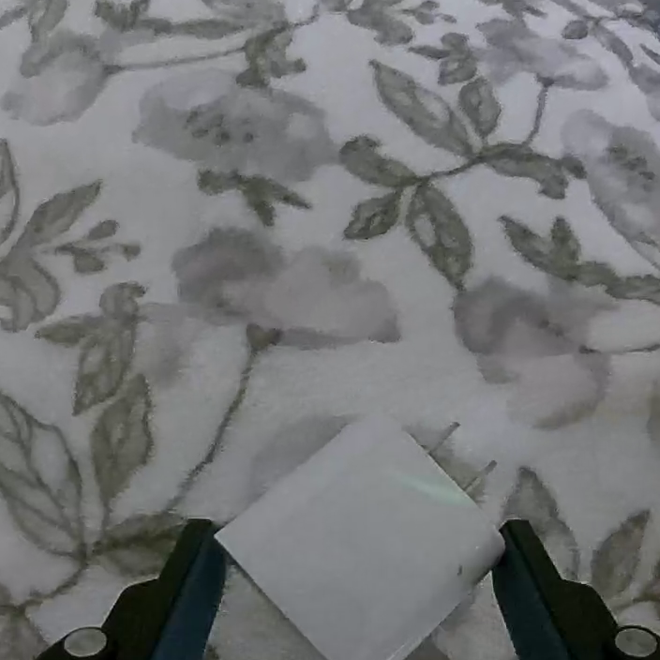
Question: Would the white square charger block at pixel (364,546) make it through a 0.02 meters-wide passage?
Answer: Nope.

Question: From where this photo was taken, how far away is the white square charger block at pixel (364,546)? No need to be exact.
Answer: Around 11 centimeters.

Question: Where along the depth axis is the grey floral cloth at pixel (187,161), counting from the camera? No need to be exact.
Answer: Around 18 centimeters.

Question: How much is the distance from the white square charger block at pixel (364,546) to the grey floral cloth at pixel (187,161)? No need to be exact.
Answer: Around 15 centimeters.

